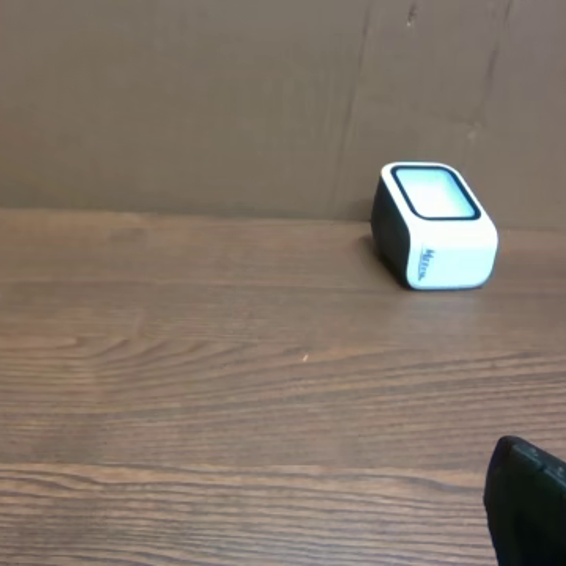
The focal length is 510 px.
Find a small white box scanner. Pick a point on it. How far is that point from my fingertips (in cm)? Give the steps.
Where the fingertips would meet: pixel (204, 464), depth ≈ 9.5 cm
Small white box scanner: pixel (433, 227), depth ≈ 47.2 cm
Ahead = object depth - fingertip depth = 47.2 - 9.5 = 37.7 cm
Right of the fingertips ≈ 20.8 cm
Down from the fingertips ≈ -8.7 cm
Straight-line distance = √(ahead² + right² + down²) = √(37.7² + 20.8² + (-8.7)²) = 43.9 cm
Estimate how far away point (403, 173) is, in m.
0.523
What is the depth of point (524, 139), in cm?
58.6
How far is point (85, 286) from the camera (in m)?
0.469
